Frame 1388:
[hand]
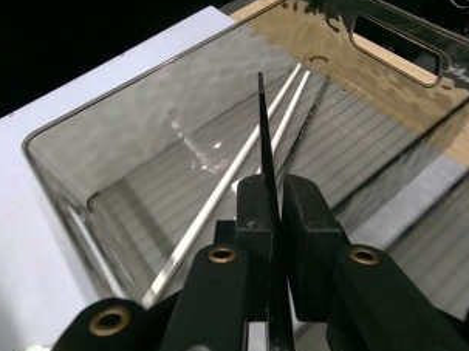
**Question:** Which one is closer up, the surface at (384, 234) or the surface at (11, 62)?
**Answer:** surface at (384, 234)

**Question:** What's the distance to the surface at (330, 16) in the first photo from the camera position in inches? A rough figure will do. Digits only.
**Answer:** 11

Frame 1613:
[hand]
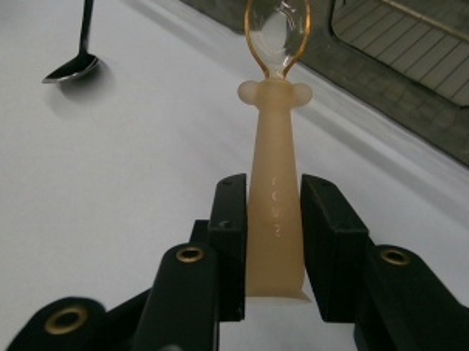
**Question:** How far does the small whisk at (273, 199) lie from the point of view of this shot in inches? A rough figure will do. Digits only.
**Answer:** 3

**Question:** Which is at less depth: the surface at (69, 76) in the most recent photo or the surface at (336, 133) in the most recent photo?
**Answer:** surface at (336, 133) in the most recent photo

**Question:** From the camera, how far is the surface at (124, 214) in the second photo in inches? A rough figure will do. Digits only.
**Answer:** 7

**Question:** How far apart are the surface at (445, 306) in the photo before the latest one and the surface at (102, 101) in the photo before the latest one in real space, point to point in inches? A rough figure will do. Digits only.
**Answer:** 10

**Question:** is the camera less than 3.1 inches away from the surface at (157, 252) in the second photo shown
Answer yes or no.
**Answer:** no

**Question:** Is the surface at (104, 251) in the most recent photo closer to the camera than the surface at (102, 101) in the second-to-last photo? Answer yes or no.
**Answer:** yes

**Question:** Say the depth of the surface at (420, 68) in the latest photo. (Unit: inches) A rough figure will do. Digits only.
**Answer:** 8

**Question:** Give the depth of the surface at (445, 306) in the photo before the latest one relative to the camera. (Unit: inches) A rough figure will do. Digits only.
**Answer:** 8

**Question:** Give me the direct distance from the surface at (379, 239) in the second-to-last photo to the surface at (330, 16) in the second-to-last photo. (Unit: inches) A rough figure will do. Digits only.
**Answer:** 8

